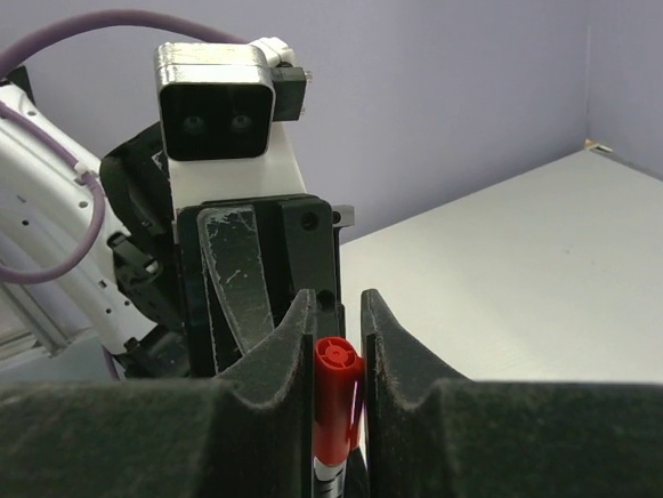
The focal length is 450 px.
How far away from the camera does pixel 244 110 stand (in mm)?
174

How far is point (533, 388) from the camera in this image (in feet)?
0.11

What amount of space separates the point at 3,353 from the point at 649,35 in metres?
1.15

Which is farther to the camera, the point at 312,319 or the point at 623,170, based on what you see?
the point at 623,170

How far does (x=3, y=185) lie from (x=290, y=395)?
1.279 ft

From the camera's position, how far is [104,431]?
0.03 metres

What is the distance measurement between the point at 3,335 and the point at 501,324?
815 mm

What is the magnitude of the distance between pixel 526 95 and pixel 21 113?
2.411 feet

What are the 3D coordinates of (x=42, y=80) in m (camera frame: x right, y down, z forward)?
(-0.374, -0.218, 0.585)

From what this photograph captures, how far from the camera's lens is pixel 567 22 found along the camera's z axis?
720 millimetres

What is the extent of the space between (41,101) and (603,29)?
852 mm

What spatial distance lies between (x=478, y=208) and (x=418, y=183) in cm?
11.7

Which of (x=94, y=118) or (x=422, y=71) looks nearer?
(x=94, y=118)

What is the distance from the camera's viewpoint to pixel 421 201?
82.3cm

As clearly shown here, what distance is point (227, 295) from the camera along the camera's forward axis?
0.549 feet

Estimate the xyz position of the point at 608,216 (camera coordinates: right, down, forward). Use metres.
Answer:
(0.406, -0.048, 0.639)

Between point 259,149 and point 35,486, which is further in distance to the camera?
point 259,149

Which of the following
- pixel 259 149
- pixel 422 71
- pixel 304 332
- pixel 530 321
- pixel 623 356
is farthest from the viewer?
pixel 422 71

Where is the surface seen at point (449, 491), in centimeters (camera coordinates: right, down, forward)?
(1.0, 2.0, 3.6)

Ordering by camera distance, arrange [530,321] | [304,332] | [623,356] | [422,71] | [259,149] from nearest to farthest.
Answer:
[304,332]
[259,149]
[623,356]
[530,321]
[422,71]

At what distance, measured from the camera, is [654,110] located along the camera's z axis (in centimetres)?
67.9

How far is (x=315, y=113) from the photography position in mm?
699

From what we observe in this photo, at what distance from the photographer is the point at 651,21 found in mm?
630
